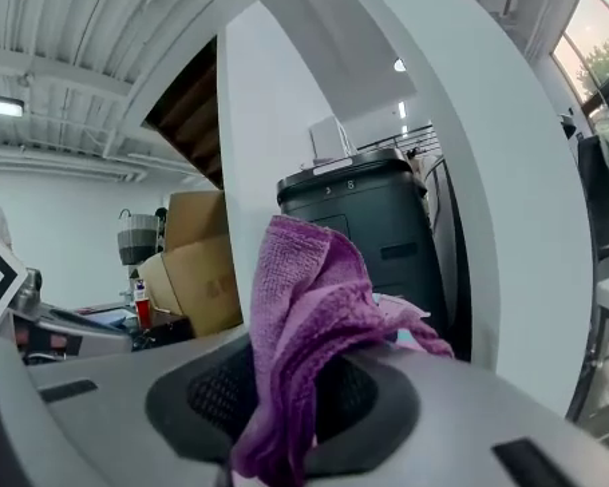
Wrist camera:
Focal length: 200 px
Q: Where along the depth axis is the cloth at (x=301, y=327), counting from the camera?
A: 8.1 cm
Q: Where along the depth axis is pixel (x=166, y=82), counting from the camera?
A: 116.7 cm
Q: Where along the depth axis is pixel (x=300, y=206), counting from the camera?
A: 71.4 cm
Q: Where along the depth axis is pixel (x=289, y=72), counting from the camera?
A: 162.8 cm
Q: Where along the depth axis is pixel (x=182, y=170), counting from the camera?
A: 262.7 cm
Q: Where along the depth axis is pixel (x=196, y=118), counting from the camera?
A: 170.4 cm
